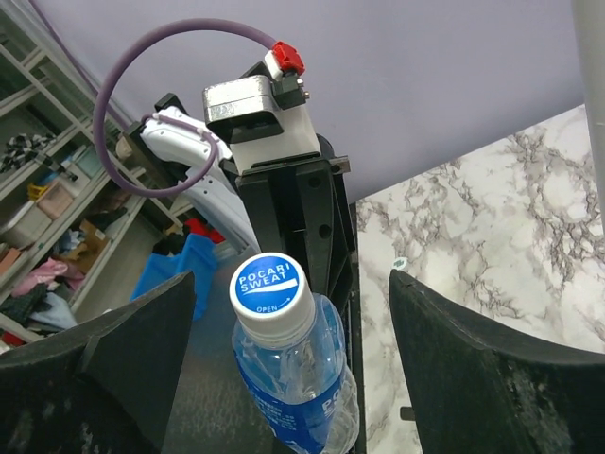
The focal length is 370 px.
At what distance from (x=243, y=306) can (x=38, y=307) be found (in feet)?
6.970

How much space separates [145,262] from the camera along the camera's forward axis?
274.5cm

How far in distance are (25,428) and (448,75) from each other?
786mm

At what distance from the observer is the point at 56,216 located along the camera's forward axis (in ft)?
7.023

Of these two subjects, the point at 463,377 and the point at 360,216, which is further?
the point at 360,216

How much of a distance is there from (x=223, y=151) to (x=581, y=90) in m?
0.703

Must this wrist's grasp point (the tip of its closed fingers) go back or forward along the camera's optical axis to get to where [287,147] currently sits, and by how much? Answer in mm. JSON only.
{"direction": "forward", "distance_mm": 99}

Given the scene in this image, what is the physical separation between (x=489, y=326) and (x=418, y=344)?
0.085 feet

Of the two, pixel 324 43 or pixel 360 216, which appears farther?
pixel 360 216

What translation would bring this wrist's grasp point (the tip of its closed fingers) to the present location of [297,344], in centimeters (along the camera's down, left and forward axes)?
(2.7, -0.3, 0.0)

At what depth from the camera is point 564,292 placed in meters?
0.466

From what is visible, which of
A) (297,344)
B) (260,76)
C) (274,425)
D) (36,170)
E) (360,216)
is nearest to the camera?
(297,344)

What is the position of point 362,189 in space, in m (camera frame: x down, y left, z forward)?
(-0.094, -0.135, 0.876)

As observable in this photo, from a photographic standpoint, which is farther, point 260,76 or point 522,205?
point 522,205

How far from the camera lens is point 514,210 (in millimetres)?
596

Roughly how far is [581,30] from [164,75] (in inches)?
28.95

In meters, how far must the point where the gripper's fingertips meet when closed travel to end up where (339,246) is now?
0.114

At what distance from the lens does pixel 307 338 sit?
152 mm

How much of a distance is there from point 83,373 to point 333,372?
110 millimetres

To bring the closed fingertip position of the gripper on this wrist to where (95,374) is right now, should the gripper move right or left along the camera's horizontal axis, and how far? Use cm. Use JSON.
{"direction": "left", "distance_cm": 3.9}

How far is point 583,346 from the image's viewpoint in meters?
0.414

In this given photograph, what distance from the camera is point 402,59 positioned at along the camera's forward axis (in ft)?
2.251

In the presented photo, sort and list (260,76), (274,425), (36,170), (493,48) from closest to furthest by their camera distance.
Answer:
1. (274,425)
2. (260,76)
3. (493,48)
4. (36,170)

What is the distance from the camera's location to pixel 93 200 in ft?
8.494

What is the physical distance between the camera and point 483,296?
52.4 cm

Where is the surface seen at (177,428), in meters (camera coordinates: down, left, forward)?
(0.362, 0.233, 0.667)

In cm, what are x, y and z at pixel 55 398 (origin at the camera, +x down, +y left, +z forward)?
(3.0, 4.5, 6.5)
